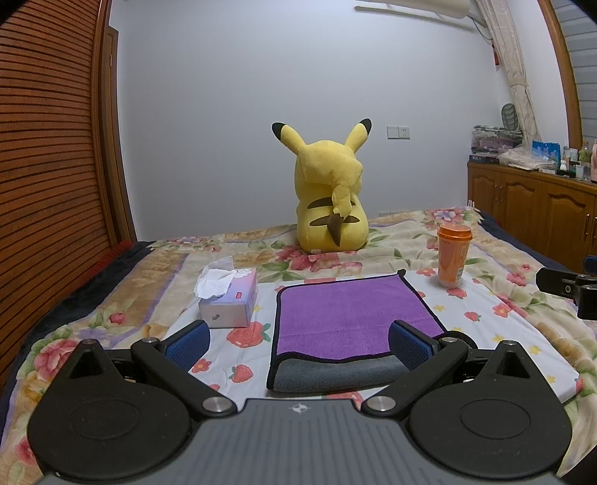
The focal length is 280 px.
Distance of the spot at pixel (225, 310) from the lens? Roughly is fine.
It's roughly 19 in from the lens.
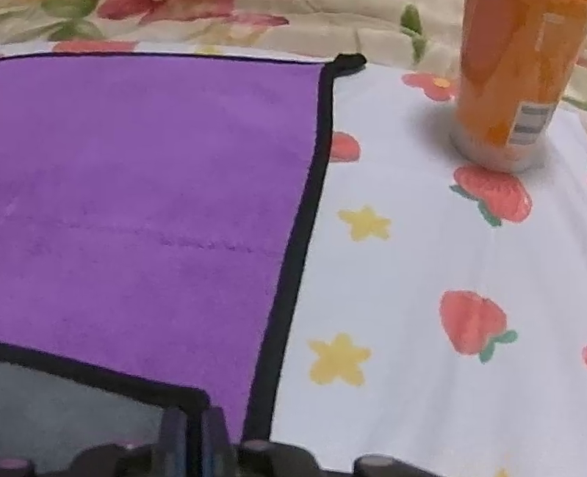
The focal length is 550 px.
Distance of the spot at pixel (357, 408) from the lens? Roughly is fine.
It's roughly 7 in from the lens.
